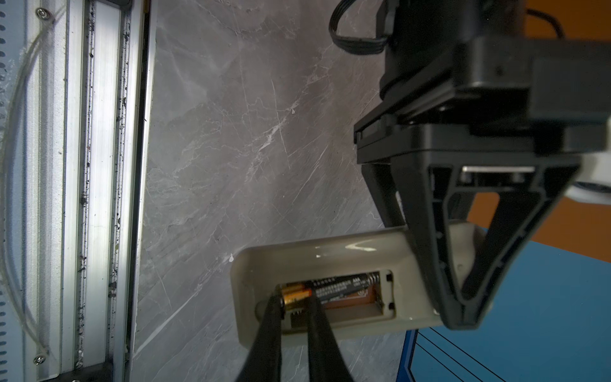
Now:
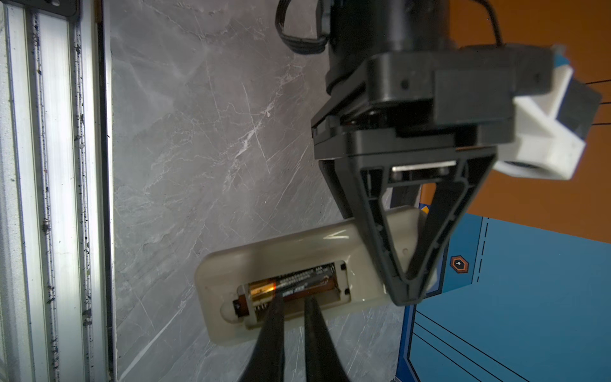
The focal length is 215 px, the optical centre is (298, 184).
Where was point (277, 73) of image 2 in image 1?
[305, 72]
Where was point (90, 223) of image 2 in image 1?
[123, 200]
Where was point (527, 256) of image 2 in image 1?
[542, 275]
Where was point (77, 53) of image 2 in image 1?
[126, 40]
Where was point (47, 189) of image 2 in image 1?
[88, 165]
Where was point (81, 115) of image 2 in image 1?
[124, 98]
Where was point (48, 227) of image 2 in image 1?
[85, 200]
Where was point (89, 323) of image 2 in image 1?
[113, 295]
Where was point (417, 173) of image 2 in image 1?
moved
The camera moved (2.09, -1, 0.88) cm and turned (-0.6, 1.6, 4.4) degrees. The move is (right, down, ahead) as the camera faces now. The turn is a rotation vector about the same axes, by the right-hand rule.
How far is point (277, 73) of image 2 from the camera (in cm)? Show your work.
Match in image 1: (305, 72)
Lens distortion: small, but non-square pixels can throw off triangulation
Estimated depth ≈ 35.2 cm
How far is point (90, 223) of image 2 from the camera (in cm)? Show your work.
Match in image 1: (123, 200)
Lens distortion: small
Corrected for the turn = (123, 200) rotated by (0.6, -1.6, -4.4) degrees = (115, 212)
Shift in x = 115 - 90 = 25 px
Pixels from centre = 115 - 298 = -183 px
Depth = (focal length * move right - pixels from centre * move ahead) / shift = (215 * 2.09 - (-183) * 0.88) / 25 = (449.35 - (-161.04)) / 25 = 610.39 / 25 = 24.4 cm
